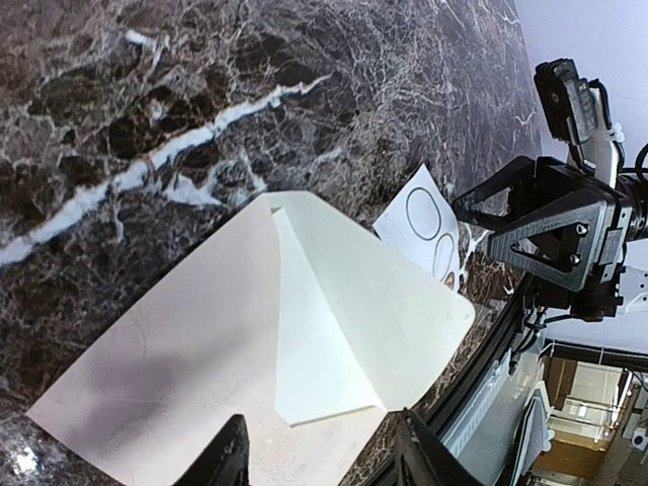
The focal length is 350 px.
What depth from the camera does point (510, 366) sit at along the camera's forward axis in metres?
0.436

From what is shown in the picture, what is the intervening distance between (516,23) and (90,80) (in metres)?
0.644

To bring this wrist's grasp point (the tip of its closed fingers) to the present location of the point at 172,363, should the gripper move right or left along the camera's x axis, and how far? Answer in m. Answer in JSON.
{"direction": "left", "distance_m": 0.050}

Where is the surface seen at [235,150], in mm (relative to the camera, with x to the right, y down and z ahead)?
(-28, -33, 118)

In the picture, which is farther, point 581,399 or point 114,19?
point 581,399

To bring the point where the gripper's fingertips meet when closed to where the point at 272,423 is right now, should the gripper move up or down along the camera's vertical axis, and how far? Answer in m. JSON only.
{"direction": "down", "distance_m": 0.023}

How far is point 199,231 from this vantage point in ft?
0.367

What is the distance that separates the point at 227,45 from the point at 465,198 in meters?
0.193

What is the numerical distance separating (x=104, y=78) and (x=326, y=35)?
10.4 centimetres

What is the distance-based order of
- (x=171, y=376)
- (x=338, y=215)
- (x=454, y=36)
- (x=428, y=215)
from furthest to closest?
(x=454, y=36), (x=428, y=215), (x=338, y=215), (x=171, y=376)

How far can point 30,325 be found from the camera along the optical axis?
0.242ft

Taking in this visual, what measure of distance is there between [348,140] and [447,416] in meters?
0.261

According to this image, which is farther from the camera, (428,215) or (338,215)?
(428,215)

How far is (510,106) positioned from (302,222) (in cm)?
38.1

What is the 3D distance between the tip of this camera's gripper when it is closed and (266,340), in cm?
4.7

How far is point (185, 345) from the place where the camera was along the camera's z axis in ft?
0.356

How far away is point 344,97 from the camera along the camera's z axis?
15.6 cm

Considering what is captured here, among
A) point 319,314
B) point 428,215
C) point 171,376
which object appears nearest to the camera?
point 171,376

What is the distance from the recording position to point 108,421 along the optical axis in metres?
0.089

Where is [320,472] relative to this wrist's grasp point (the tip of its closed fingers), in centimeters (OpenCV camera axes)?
(0.0, 6.8, 6.7)

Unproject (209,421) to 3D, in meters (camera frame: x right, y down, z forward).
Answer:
(-0.040, 0.066, 0.114)

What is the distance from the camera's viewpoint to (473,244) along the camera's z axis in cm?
27.7

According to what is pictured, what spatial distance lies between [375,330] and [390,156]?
3.66 inches

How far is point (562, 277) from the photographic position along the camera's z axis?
18.5cm

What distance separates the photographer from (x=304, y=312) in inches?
5.67

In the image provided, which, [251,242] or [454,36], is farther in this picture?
[454,36]

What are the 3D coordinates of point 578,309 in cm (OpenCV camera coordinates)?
(38.1, 9.4, 39.7)
